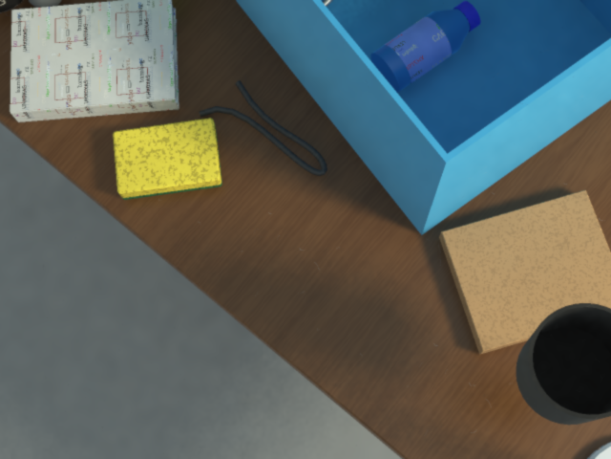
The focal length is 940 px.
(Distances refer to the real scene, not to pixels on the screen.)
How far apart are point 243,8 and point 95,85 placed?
18.4 centimetres

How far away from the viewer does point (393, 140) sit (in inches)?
33.15

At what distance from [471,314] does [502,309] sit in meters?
0.031

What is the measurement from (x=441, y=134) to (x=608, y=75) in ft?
0.600

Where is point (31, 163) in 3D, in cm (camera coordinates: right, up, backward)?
(-59.0, 14.3, -201.0)

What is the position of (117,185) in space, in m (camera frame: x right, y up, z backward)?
(-0.193, 0.046, -0.965)

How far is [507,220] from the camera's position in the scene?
944 mm

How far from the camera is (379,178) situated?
97.3 cm

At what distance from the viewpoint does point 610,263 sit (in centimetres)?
92.9

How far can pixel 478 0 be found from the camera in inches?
40.56

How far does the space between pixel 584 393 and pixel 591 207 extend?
0.229m

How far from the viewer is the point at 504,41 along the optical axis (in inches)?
40.01

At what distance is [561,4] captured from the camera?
1026mm

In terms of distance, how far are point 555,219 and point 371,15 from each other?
29.6 centimetres

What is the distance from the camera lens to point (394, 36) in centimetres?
102.2

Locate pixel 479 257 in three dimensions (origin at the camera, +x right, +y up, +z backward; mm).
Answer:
(171, -28, -935)

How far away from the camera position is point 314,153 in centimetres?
98.6
